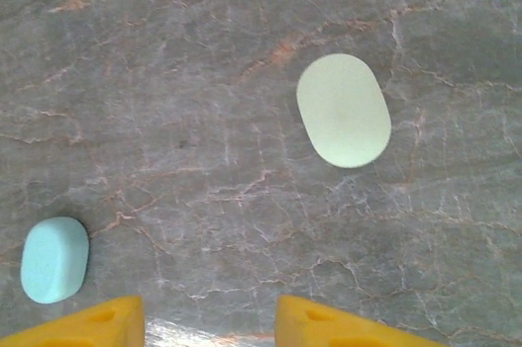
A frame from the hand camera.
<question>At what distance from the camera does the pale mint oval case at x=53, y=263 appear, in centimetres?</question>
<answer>Looks like 25.5 centimetres.</answer>
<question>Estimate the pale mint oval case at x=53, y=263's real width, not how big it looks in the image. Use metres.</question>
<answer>Best guess: 0.043 metres.</answer>
